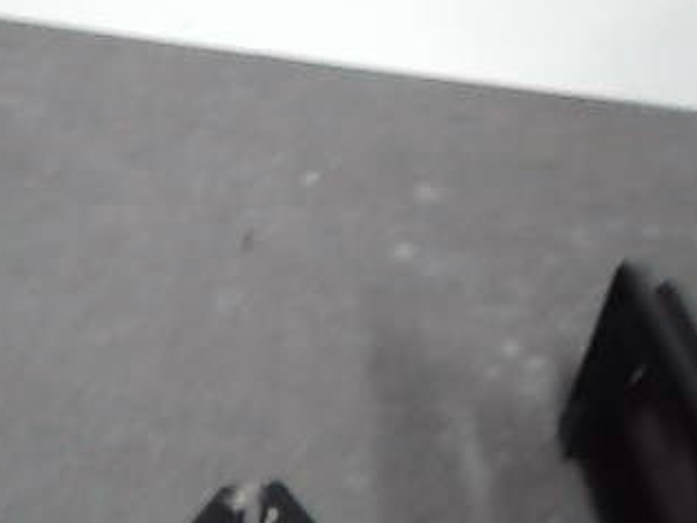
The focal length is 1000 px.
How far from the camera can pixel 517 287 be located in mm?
477

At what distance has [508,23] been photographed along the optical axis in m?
0.695

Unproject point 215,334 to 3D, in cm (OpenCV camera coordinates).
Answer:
(-5.4, 3.0, 40.3)

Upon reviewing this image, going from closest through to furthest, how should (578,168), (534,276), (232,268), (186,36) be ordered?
1. (232,268)
2. (534,276)
3. (578,168)
4. (186,36)

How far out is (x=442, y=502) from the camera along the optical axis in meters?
0.340

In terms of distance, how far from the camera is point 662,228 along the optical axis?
1.832ft

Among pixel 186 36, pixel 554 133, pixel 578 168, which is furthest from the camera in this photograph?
pixel 186 36

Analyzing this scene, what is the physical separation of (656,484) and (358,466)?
0.097m

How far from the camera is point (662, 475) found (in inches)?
11.79

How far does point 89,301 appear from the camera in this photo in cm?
40.9

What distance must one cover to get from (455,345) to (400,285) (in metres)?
0.048

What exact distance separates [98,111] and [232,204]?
0.131m

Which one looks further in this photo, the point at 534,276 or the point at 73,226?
the point at 534,276

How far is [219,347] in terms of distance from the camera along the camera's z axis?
1.300 ft

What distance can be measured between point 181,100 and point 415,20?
180 mm

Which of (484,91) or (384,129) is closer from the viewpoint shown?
(384,129)

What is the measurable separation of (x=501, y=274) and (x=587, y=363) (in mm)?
127

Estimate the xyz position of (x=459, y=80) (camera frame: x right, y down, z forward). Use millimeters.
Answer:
(78, -127, 718)

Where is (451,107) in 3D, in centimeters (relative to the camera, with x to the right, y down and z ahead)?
(6.7, -10.2, 67.5)

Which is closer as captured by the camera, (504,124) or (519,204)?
(519,204)

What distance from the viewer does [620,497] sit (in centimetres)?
32.8

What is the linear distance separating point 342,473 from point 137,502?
0.072m

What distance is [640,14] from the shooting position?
692 millimetres
